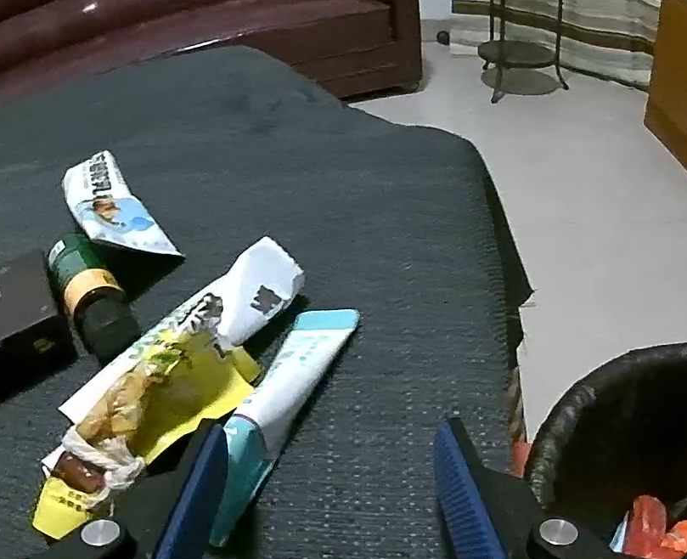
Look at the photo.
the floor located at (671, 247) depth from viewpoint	1.04 meters
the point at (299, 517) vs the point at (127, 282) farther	The point at (127, 282)
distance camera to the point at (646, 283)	0.97 meters
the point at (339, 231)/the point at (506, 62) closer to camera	The point at (339, 231)
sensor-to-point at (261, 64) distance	0.46 meters
